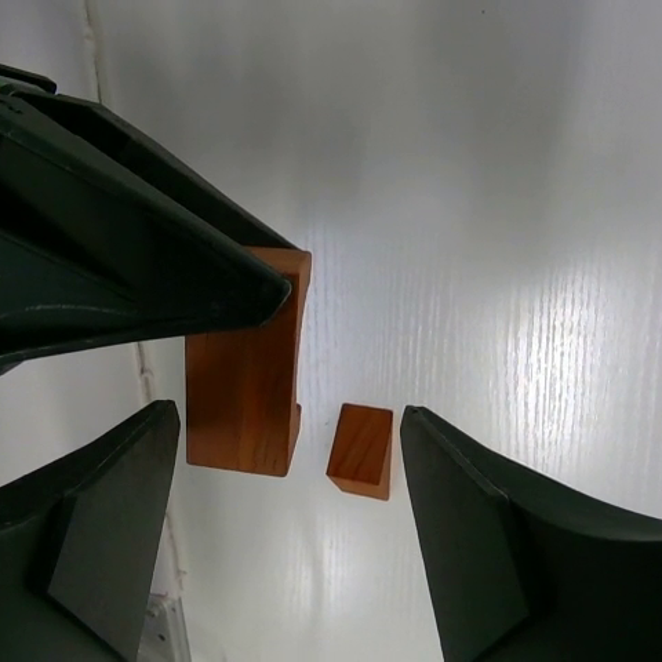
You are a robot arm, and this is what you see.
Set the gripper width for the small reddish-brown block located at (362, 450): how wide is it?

0.032 m

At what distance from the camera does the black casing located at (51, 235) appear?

0.125 m

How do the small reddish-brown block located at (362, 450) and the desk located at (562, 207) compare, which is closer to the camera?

the desk

